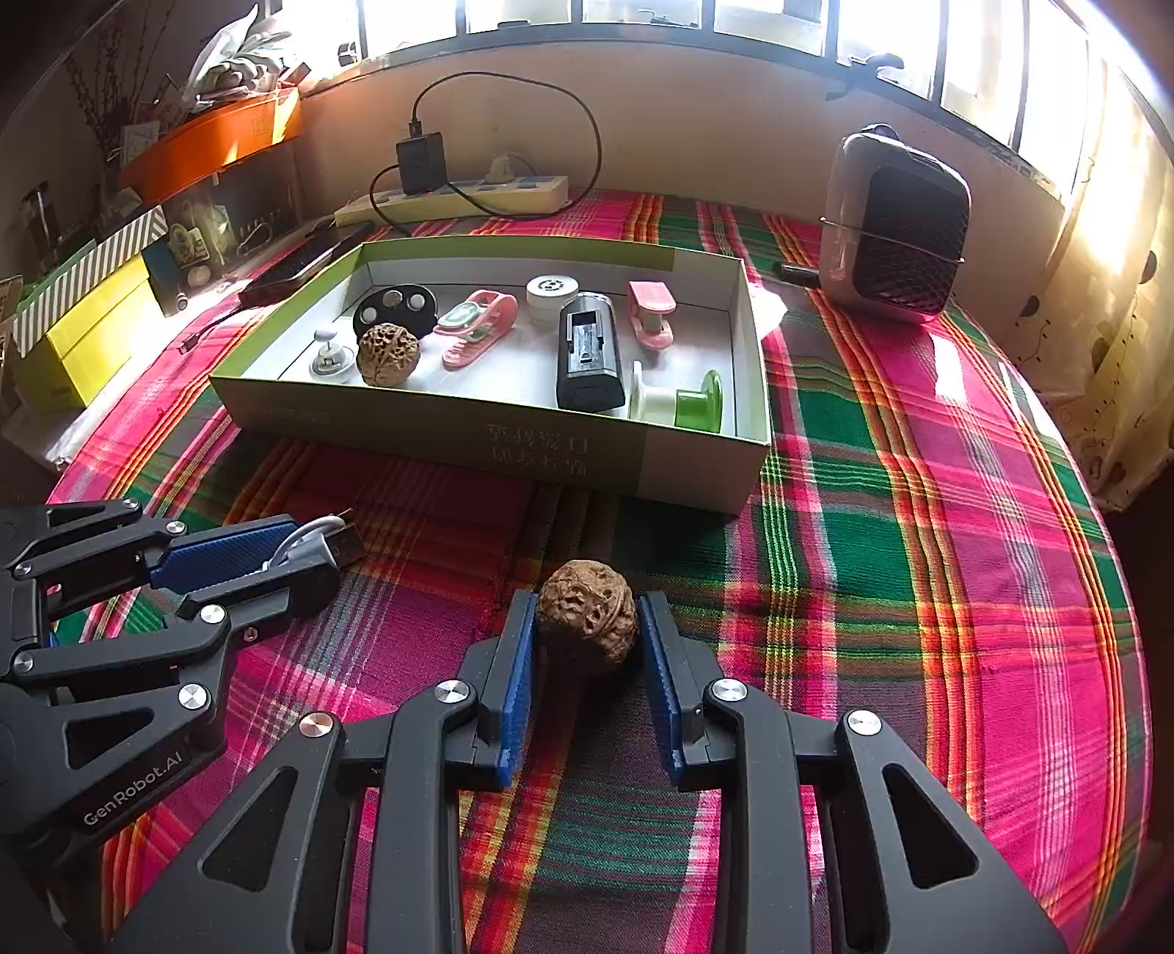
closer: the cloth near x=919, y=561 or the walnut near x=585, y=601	The walnut.
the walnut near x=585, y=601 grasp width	24 mm.
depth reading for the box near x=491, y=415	137 mm.
